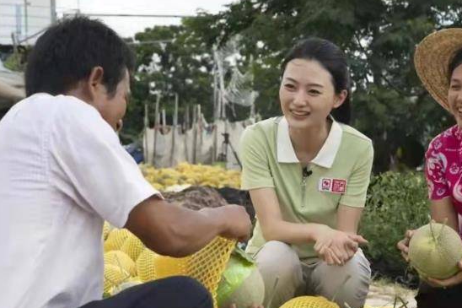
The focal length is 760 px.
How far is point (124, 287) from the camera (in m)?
3.34
